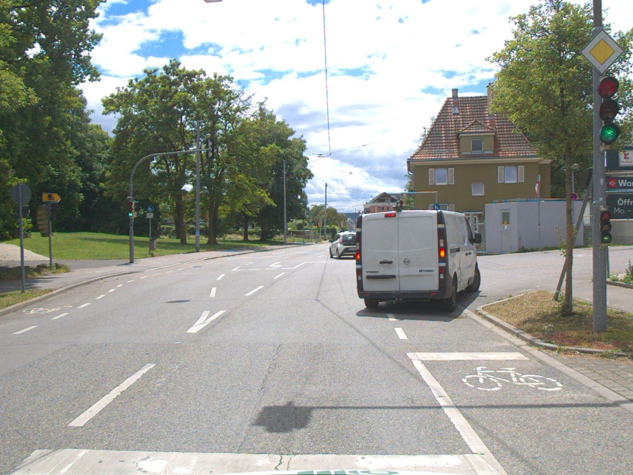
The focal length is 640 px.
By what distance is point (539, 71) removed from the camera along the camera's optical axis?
10.1m

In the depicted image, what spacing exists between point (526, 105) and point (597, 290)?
4985 mm

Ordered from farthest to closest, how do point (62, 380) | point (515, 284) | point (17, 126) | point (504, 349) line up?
point (17, 126) → point (515, 284) → point (504, 349) → point (62, 380)

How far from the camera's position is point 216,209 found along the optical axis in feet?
214

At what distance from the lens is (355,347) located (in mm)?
8807

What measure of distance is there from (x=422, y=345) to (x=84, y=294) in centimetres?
1264

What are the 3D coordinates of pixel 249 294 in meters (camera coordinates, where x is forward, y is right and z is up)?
(16.02, -1.68, -1.36)

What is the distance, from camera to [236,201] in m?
71.3

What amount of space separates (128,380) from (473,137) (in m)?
47.6

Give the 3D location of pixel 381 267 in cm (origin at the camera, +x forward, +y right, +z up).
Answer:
(1237, 126, -56)

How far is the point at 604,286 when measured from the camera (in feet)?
49.2

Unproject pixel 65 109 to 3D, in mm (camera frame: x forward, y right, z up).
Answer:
(24262, -9567, 4640)

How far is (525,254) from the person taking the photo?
29.7 m

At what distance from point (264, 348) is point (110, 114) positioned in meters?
57.9

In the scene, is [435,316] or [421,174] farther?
[421,174]

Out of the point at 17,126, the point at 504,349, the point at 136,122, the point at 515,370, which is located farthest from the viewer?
the point at 136,122

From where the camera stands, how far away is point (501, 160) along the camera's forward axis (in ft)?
167

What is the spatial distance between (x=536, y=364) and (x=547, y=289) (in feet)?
25.7

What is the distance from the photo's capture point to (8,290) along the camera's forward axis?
1890 cm

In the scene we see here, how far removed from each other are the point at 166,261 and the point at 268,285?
67.2 ft

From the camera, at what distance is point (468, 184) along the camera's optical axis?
5133cm

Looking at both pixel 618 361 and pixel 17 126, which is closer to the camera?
pixel 618 361

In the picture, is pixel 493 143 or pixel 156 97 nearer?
pixel 493 143
